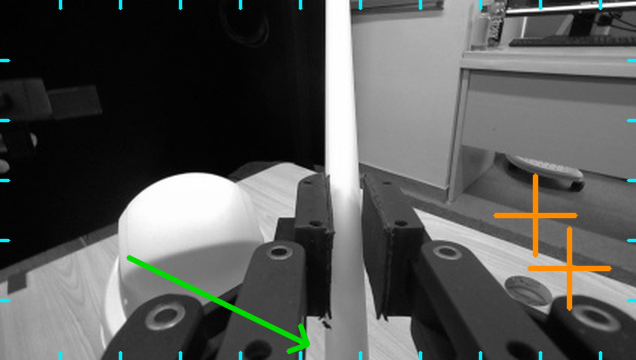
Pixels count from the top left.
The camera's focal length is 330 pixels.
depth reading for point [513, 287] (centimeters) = 39.9
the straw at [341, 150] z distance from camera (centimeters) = 11.0
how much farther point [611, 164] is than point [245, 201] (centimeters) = 92.2
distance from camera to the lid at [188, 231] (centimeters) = 20.7
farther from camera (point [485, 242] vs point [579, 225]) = point [579, 225]
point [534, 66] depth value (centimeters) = 119.9
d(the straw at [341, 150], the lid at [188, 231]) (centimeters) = 14.0
